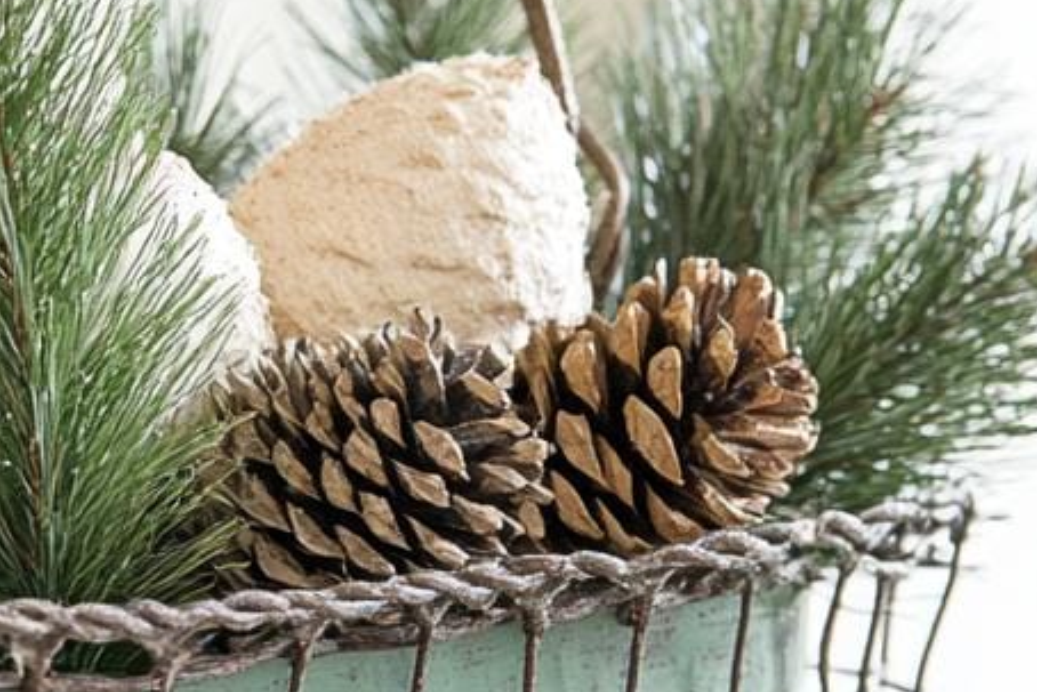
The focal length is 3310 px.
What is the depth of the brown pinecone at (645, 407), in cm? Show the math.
Edge pixels: (532, 432), (808, 369)
True span ≈ 6.1 cm
Span in the image = sqrt((808 - 532)^2 + (432 - 369)^2) = 283 px
Distance = focal length * true span / span in the image = 3310 * 6.1 / 283 = 71.3 cm
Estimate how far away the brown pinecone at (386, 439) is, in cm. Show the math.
Edge pixels: (223, 455), (545, 455)
True span ≈ 6.6 cm
Span in the image = 545 - 223 = 322 px
Distance = focal length * true span / span in the image = 3310 * 6.6 / 322 = 67.8 cm
